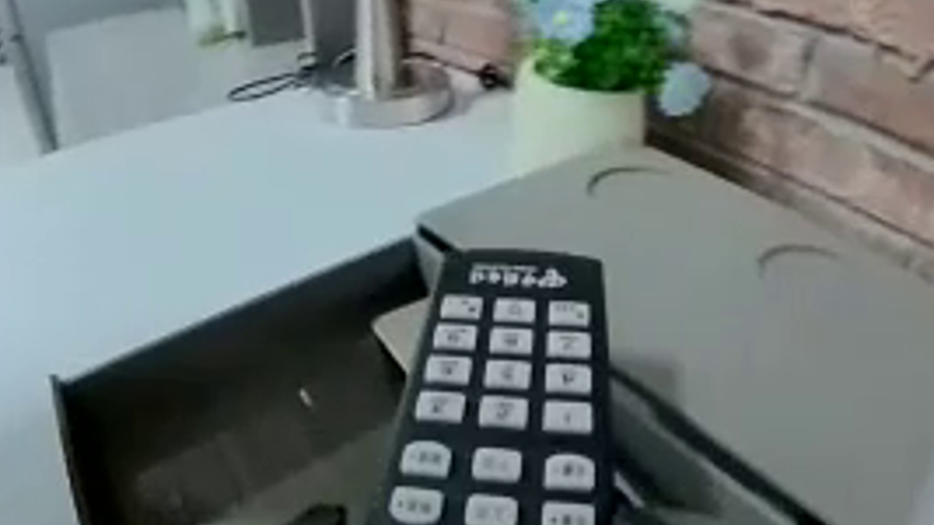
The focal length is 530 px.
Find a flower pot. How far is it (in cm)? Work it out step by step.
Location: (557, 124)
Edges: (512, 117), (645, 117)
Apparent size = 645 - 512 = 133 px
Actual size ~ 10.0 cm
Depth = focal length * actual size / apparent size = 530 * 10.0 / 133 = 39.8 cm
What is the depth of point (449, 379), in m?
0.115
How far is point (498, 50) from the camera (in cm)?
59.0
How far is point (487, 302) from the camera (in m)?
0.128
